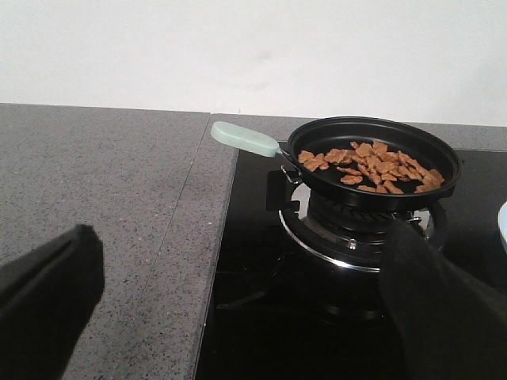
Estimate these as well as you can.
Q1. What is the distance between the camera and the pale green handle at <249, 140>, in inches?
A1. 13.7 inches

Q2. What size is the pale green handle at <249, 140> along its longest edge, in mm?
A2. 66 millimetres

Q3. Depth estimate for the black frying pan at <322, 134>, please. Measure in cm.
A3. 45.2 centimetres

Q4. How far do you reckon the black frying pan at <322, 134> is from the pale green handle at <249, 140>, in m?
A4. 0.135 metres

